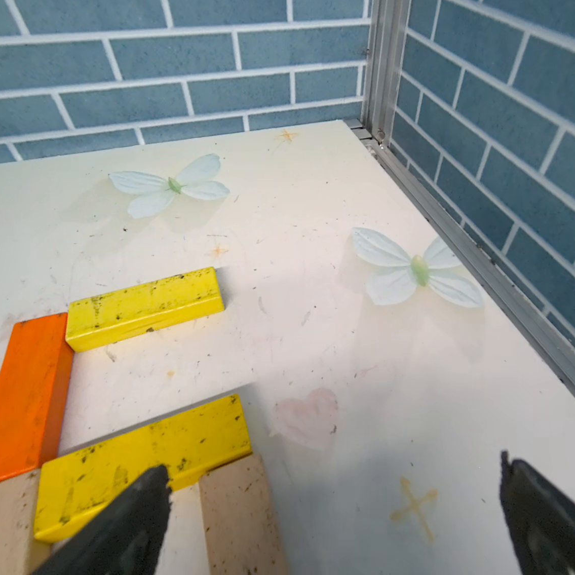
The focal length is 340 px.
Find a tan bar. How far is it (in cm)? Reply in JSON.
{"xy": [241, 514], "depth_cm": 14.8}
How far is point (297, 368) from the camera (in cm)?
21.1
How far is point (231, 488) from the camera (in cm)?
15.5
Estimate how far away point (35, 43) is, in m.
0.320
